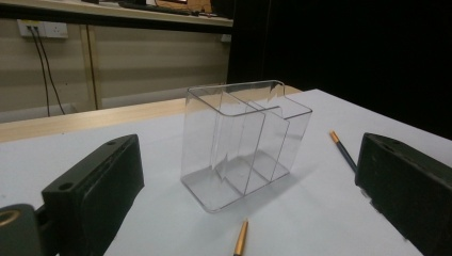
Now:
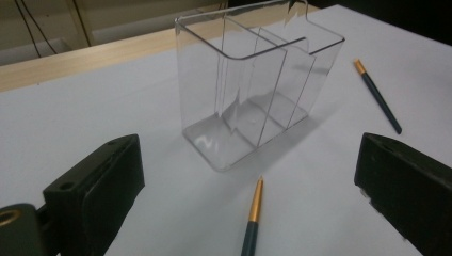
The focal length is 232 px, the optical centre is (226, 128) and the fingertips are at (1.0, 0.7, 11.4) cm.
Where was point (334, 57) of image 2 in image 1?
[305, 125]
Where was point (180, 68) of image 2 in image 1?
[185, 128]
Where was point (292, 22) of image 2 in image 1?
[273, 100]
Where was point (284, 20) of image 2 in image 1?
[267, 98]
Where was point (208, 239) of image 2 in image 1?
out of view
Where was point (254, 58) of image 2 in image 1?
[241, 116]
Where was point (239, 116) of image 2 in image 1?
[229, 168]
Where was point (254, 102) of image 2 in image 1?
[241, 157]
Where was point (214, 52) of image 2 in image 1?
[214, 113]
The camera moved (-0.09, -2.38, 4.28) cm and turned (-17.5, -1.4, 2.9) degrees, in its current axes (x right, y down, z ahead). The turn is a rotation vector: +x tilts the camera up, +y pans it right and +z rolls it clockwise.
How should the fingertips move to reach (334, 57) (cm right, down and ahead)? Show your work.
In image 1: (305, 125)
Lens distortion: small
Corrected for the turn = (305, 125) rotated by (17.5, 1.4, -2.9) degrees = (314, 47)
Parallax in x = 314 - 334 = -20 px
Pixels from centre = 314 - 226 = 88 px
Depth = (focal length * move right - pixels from centre * move ahead) / parallax = (232 * (-0.09) - 88 * 4.28) / (-20) = (-20.88 - 376.64) / (-20) = -397.52 / (-20) = 19.9 cm
Right of the camera = (x - centre x) * depth / focal length = (334 - 226) * 19.9 / 232 = 9.3 cm
Down from the camera = (y - centre y) * depth / focal length = (57 - 128) * 19.9 / 232 = -6.1 cm
From the fingertips = (right, down, depth) - fingertips = (9.3, -6.1, 19.9) - (1.0, 0.7, 11.4) = (8.3, -6.8, 8.5) cm
Would closing now pinch that exact spot? no
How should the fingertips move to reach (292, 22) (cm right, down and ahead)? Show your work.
In image 1: (273, 100)
Lens distortion: small
Corrected for the turn = (273, 100) rotated by (17.5, 1.4, -2.9) degrees = (280, 20)
Parallax in x = 280 - 292 = -12 px
Pixels from centre = 280 - 226 = 54 px
Depth = (focal length * move right - pixels from centre * move ahead) / parallax = (232 * (-0.09) - 54 * 4.28) / (-12) = (-20.88 - 231.12) / (-12) = -252 / (-12) = 21.0 cm
Right of the camera = (x - centre x) * depth / focal length = (292 - 226) * 21.0 / 232 = 6.0 cm
Down from the camera = (y - centre y) * depth / focal length = (22 - 128) * 21.0 / 232 = -9.6 cm
From the fingertips = (right, down, depth) - fingertips = (6.0, -9.6, 21.0) - (1.0, 0.7, 11.4) = (5.0, -10.3, 9.6) cm
Would closing now pinch that exact spot? no
